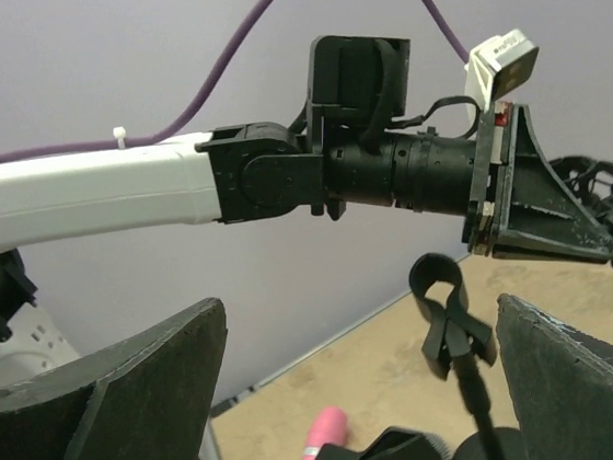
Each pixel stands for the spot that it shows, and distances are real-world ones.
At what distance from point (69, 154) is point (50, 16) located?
0.363 metres

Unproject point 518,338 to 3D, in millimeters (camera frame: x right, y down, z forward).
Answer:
(58, 30, 122)

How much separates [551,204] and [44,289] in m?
0.649

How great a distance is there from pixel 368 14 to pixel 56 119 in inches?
18.08

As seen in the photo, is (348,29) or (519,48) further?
(348,29)

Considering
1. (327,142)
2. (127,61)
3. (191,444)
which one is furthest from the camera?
(127,61)

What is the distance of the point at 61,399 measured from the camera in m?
0.077

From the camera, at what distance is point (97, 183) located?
33.1cm

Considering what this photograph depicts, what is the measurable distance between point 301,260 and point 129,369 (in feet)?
2.307

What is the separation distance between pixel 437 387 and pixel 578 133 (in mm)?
494

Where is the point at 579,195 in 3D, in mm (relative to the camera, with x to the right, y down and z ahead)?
(206, -26, 338)

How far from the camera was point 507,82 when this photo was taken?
35.2cm

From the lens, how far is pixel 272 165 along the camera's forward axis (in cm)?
32.4

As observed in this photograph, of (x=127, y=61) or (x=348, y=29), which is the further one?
(x=348, y=29)

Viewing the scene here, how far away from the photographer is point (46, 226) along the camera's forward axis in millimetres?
339

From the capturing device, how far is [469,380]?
375mm

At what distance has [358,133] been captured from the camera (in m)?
0.344

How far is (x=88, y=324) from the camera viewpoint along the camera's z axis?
715 mm

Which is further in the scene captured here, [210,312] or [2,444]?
[210,312]

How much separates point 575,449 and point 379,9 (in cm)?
75.3

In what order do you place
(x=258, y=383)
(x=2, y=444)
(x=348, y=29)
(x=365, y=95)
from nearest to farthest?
(x=2, y=444)
(x=365, y=95)
(x=348, y=29)
(x=258, y=383)

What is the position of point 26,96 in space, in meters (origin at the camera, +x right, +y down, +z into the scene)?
(-0.337, -0.161, 0.625)

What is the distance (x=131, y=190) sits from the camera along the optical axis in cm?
33.3
